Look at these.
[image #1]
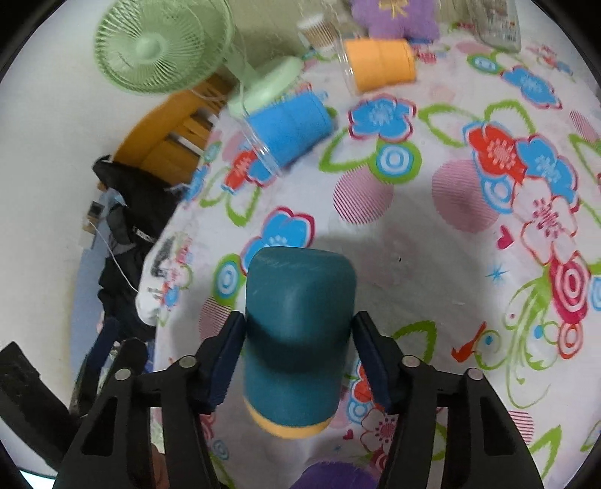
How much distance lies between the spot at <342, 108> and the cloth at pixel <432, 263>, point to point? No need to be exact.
204 mm
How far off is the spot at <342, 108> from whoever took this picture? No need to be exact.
229 mm
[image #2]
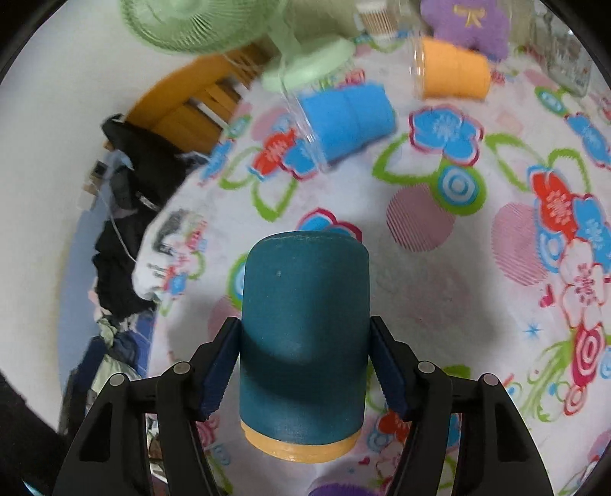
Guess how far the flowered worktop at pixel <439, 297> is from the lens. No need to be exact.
141 mm
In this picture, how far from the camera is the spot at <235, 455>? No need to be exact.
176 mm
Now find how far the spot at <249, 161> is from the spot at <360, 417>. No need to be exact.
290 mm
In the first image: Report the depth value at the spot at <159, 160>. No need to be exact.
689 mm
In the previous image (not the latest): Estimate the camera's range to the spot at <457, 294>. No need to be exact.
127 mm
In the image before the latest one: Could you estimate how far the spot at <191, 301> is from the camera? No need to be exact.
270 mm
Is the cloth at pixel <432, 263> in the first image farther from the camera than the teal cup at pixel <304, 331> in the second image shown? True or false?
true
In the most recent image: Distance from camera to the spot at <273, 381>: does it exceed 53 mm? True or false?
true
